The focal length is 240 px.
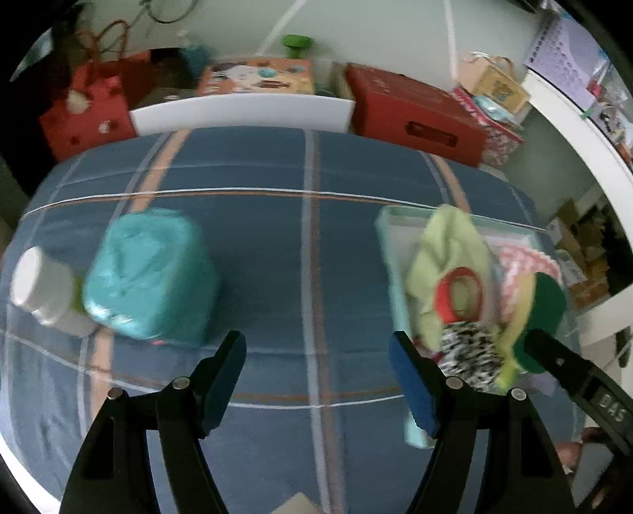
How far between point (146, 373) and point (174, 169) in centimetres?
24.2

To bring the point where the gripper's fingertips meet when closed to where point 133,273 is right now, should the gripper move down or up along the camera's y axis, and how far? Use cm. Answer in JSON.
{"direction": "up", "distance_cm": 3.4}

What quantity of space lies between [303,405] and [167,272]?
136 millimetres

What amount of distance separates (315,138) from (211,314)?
278 mm

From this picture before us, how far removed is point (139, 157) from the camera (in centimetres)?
26.0

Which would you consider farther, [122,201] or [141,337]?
[122,201]

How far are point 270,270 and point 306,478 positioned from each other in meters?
0.18

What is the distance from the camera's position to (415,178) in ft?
1.02

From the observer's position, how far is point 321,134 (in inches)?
12.84

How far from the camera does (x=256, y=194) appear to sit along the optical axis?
25.1 cm

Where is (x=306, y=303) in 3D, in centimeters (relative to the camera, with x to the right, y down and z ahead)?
(-0.7, 2.7, 20.6)

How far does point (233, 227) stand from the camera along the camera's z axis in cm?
22.9

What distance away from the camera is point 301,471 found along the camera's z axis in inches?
5.63

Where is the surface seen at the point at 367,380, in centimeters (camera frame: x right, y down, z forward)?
(4.3, 8.9, 18.4)

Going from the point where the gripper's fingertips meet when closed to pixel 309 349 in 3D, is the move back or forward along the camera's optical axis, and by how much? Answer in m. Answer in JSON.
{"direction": "forward", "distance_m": 0.059}

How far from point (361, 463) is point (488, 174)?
530 millimetres

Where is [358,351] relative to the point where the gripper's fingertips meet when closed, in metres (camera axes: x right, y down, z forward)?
(0.036, 0.031, 0.063)

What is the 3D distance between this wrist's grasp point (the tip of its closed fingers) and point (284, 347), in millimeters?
67

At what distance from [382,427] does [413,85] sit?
69.2 cm

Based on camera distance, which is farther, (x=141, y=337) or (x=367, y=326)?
(x=367, y=326)

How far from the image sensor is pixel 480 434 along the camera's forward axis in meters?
0.17

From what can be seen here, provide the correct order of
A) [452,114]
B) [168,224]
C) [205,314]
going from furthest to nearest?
1. [452,114]
2. [205,314]
3. [168,224]

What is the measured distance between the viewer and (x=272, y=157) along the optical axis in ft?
0.93

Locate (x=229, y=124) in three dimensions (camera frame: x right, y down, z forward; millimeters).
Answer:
(-146, -249, 337)

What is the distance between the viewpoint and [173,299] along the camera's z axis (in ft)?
0.38

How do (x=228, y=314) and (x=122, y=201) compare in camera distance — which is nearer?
(x=228, y=314)

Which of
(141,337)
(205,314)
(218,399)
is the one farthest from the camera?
(205,314)
